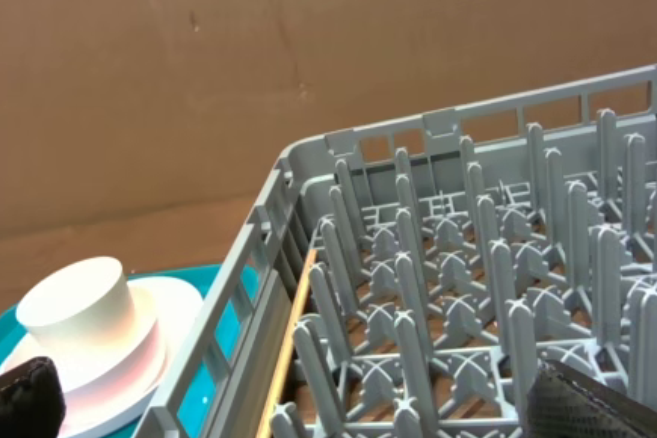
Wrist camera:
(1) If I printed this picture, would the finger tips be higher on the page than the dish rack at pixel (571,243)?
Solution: No.
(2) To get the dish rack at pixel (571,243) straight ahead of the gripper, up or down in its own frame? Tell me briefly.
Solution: Shift down.
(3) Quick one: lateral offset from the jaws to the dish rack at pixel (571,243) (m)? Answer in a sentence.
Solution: The side-to-side move that centers the gripper on the dish rack is 0.182m to the right.
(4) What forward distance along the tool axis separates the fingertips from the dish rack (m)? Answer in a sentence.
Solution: To be level with the dish rack, the gripper must still advance 0.212m.
